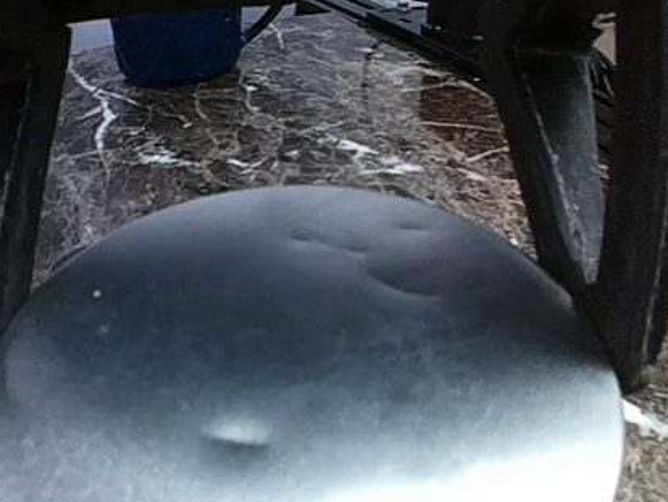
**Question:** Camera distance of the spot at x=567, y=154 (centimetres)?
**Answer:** 8.4

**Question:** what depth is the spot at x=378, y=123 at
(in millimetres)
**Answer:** 278

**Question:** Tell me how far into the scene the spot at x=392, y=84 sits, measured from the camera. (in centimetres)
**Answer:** 32.5

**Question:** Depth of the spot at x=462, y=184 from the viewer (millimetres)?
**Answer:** 231

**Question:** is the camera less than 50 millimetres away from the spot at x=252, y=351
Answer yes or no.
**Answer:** no

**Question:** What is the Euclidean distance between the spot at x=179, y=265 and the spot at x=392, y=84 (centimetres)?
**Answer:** 27.4

